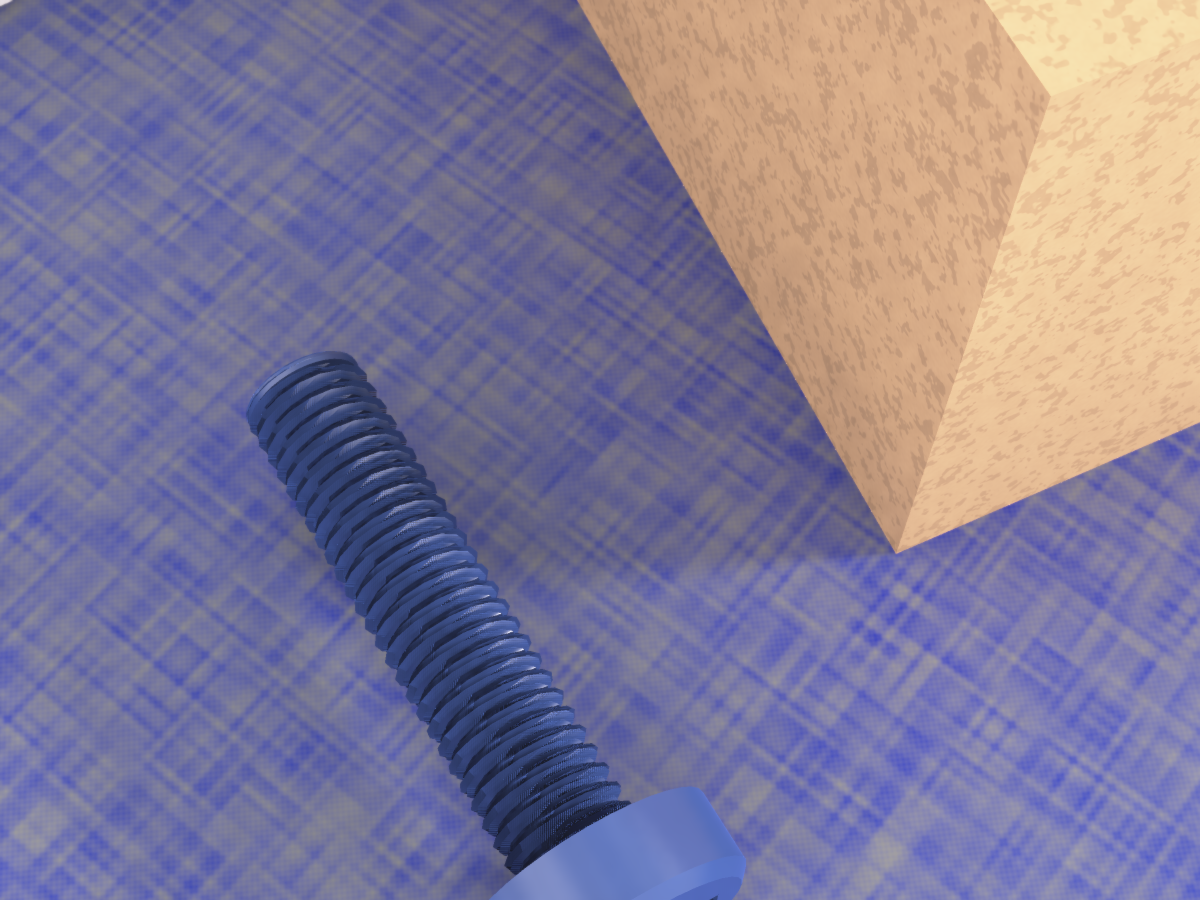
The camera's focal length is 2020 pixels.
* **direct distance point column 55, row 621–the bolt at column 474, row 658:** 2.9 inches
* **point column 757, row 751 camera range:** 12.1 inches
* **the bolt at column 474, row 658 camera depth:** 11.3 inches
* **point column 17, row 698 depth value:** 12.2 inches
